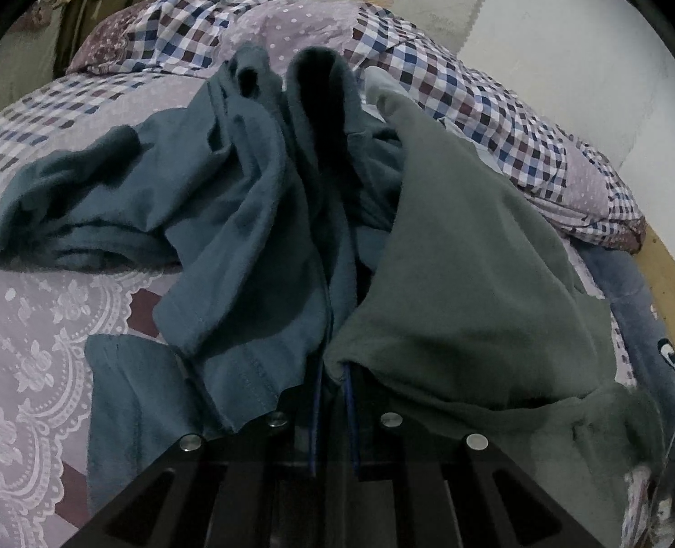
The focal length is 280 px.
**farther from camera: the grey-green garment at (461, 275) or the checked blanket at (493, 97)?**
The checked blanket.

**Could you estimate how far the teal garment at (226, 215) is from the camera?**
About 4.2in.

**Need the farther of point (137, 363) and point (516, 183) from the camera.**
Point (516, 183).

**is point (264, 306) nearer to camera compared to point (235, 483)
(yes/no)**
No.

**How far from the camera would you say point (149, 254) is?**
About 4.7in.

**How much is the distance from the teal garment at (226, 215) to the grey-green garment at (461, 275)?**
About 3.9in.

